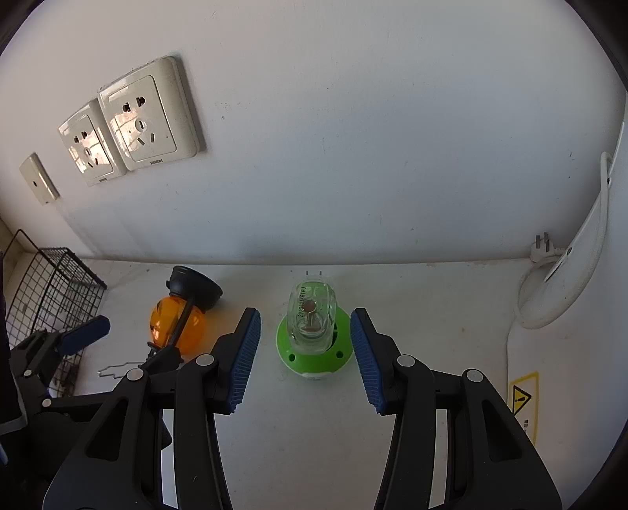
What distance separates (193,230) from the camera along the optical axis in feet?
0.782

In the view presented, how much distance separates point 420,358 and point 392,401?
14.1 centimetres

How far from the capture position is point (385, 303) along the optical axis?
214 mm

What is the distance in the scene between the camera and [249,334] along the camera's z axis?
97 mm

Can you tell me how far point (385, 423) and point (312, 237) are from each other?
7.07 inches

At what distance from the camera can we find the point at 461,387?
6.0 cm

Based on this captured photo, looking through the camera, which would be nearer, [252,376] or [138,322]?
[252,376]

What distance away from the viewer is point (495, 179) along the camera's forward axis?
15.1cm

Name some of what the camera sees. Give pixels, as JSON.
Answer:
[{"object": "clear bottle", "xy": [312, 322]}]

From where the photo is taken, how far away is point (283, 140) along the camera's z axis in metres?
0.156

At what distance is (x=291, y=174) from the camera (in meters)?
0.179

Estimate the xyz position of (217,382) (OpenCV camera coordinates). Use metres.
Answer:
(-0.029, 0.043, 0.069)

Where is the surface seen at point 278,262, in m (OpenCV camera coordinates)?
(-0.027, 0.008, 0.266)

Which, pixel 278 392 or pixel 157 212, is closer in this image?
pixel 278 392

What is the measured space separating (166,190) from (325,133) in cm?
15.3

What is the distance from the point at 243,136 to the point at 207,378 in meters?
0.152

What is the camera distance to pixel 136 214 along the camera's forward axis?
0.225m

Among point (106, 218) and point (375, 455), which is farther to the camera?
point (106, 218)
